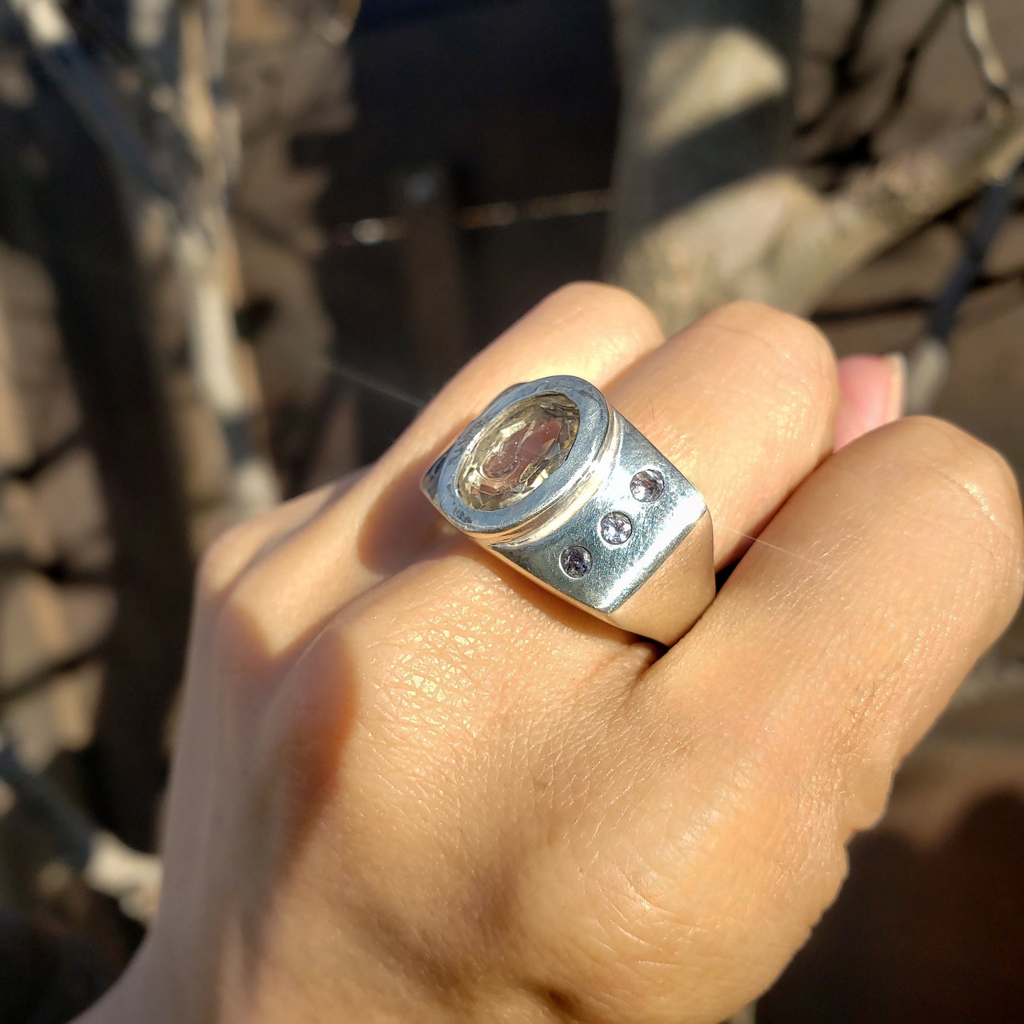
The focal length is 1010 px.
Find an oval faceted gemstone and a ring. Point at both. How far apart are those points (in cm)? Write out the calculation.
Oval faceted gemstone: pixel (518, 451), depth ≈ 8.6 cm
Ring: pixel (582, 507), depth ≈ 7.9 cm
Gap in the image plane ≈ 0.7 cm
Depth gap = 8.6 - 7.9 = 0.7 cm
Total distance = √(gap in the image plane² + depth gap²) = √(0.7² + 0.7²) = 1.0 cm
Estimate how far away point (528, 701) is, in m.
0.079
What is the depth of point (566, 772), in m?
0.075
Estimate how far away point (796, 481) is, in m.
0.088
